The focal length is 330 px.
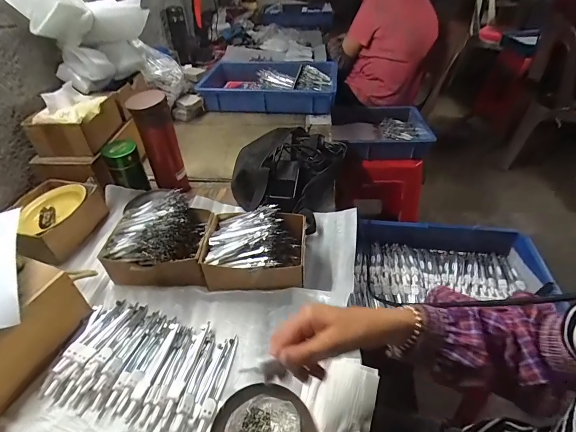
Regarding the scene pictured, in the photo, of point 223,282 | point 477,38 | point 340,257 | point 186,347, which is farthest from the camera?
point 477,38

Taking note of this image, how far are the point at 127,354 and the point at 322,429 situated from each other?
0.27 metres

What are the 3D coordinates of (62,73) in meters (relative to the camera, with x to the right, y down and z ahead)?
(-0.479, -0.303, 0.704)

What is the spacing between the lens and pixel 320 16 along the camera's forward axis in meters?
1.88

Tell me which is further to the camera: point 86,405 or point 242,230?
point 242,230

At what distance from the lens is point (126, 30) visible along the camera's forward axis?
2.754 ft

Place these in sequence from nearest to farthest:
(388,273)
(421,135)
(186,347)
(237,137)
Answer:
1. (186,347)
2. (388,273)
3. (237,137)
4. (421,135)

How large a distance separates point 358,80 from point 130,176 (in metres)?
1.09

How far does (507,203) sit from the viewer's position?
164.8 cm

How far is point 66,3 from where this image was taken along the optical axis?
2.085 ft

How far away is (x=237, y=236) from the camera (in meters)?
0.53

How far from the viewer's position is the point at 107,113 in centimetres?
71.6

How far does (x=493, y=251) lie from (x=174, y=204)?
0.70 m

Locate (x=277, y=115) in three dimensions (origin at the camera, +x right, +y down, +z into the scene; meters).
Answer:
(-0.032, -0.303, 1.005)

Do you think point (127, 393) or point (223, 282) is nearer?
point (127, 393)

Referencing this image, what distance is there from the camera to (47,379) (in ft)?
1.37

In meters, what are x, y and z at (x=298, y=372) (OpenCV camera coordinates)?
(0.011, 0.165, 0.351)

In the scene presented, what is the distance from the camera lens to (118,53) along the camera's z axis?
776 millimetres

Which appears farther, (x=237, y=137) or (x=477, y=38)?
(x=477, y=38)

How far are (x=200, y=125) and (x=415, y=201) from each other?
1.02m

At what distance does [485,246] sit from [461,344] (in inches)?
20.14

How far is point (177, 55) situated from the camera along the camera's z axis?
1232mm

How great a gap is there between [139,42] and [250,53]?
59.8 cm
